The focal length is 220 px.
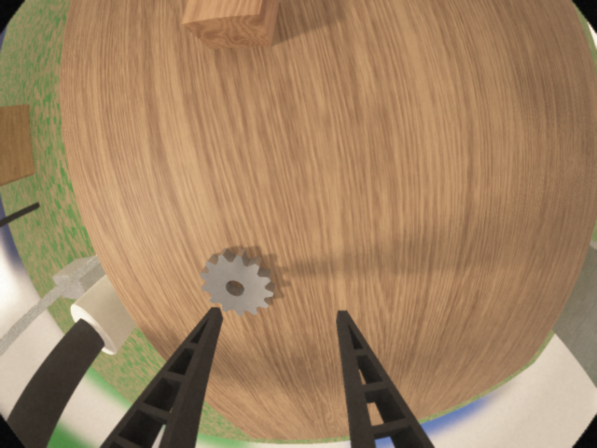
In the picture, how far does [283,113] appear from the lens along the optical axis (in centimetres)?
10.9

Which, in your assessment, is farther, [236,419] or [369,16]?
[236,419]

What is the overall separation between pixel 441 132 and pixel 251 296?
0.163 meters

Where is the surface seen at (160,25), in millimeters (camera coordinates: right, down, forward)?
(-93, -134, 83)

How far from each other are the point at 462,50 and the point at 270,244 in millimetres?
188

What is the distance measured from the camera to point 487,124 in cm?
10.1

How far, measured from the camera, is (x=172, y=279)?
0.497 feet

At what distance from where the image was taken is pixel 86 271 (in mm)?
843

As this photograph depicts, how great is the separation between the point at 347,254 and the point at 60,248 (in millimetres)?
2518

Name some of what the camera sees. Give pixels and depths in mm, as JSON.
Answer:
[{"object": "gear", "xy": [242, 273], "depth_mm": 134}, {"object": "cube", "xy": [231, 22], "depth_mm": 65}]

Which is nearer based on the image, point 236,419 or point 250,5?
point 250,5

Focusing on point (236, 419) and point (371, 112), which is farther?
point (236, 419)

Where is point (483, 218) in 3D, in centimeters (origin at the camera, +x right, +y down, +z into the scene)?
(14.2, -0.4, 12.6)

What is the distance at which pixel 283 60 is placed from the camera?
9.7cm

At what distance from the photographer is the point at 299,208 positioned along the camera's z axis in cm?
12.8

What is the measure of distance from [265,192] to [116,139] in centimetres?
12.2

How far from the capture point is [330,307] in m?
0.155

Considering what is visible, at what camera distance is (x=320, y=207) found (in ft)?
0.419
